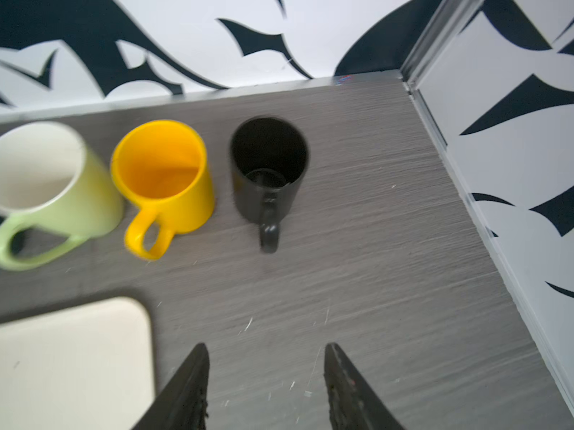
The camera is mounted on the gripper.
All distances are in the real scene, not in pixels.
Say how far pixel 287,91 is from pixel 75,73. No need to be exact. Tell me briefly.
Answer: Around 305 millimeters.
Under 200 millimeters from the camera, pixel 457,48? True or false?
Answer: False
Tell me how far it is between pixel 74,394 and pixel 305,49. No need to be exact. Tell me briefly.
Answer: Around 503 millimeters, point to point.
